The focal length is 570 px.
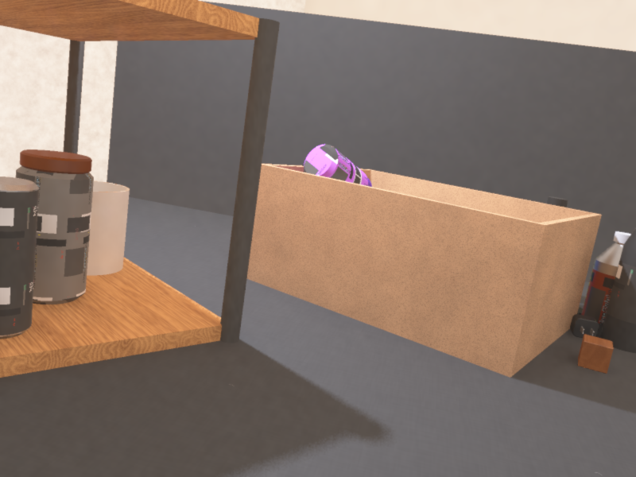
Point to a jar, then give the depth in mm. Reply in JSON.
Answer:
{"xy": [60, 222], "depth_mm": 566}

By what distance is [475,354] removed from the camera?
64.5cm

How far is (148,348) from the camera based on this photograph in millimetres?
549

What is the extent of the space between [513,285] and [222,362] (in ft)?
1.036

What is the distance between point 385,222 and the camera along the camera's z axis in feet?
2.304

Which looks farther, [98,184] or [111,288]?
[98,184]

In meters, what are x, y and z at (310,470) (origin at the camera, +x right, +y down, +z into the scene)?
(-0.005, 0.163, 0.402)

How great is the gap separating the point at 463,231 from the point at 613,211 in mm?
860

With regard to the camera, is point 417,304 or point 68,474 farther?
point 417,304

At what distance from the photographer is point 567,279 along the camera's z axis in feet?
2.440

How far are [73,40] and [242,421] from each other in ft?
2.338

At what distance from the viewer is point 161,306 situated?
0.629 metres

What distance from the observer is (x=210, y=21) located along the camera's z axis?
1.672 ft

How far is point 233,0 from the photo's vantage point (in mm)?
4428

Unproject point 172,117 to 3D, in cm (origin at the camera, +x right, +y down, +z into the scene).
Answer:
(-38.4, -32.0, 151.1)

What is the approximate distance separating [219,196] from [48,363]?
3.463 ft

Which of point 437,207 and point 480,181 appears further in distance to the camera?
point 480,181

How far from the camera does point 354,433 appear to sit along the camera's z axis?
46.0 cm
